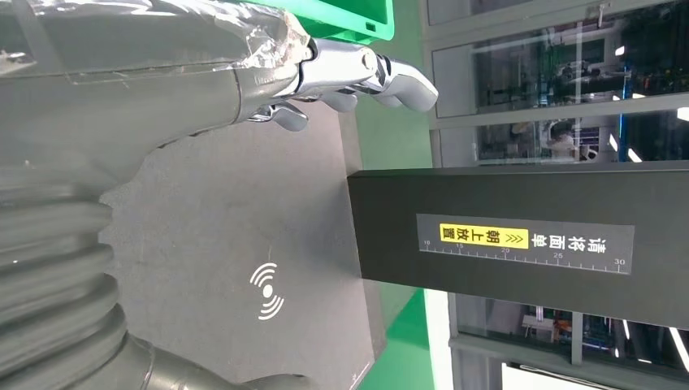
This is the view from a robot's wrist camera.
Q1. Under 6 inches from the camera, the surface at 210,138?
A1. no

